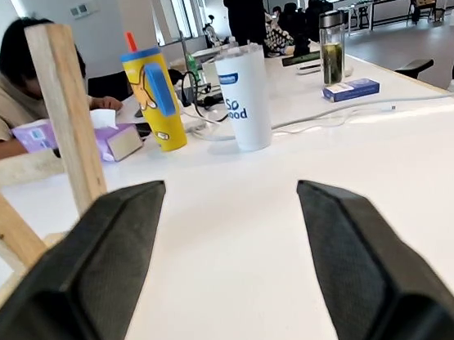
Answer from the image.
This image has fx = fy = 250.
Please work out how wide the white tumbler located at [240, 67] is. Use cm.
7.4
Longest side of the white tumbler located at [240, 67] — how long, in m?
0.178
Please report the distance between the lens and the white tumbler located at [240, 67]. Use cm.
40.0
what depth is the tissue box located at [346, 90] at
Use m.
0.590
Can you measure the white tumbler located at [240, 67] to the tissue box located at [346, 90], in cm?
32.6
